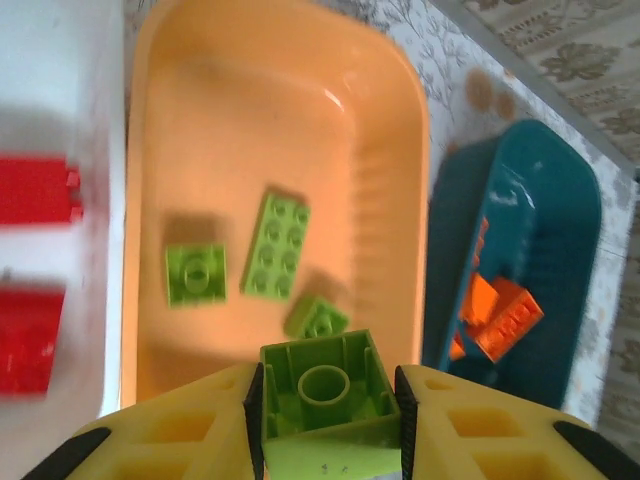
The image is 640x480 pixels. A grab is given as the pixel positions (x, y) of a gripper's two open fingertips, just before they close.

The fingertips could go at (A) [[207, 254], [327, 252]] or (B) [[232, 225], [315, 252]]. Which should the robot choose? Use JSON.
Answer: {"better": "B", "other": "blocked"}

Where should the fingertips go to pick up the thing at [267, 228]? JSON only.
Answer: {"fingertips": [[234, 238], [309, 257]]}

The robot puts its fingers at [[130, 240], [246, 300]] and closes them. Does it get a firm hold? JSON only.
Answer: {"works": false, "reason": "blocked"}

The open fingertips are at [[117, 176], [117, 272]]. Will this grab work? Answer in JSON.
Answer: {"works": false, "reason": "misses"}

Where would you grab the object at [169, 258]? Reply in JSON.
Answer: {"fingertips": [[188, 338], [196, 207]]}

